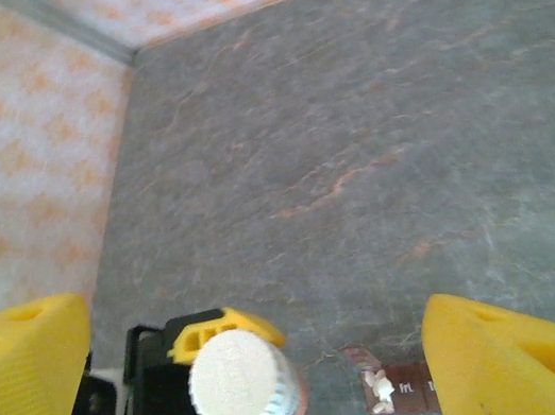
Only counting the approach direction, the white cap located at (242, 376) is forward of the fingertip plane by 5 cm.
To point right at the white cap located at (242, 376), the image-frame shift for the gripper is down.
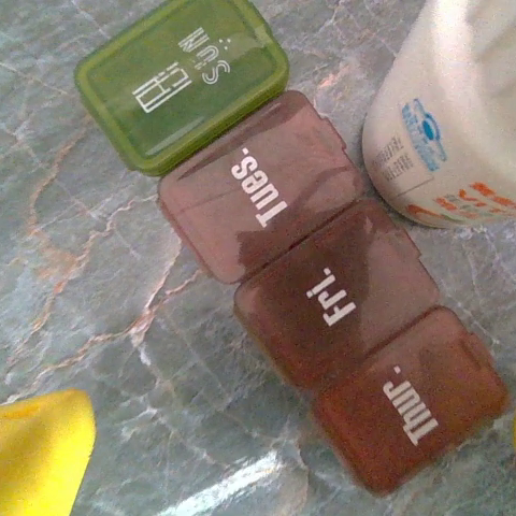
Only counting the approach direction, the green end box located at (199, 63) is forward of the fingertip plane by 3 cm.
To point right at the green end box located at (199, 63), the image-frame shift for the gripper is up.
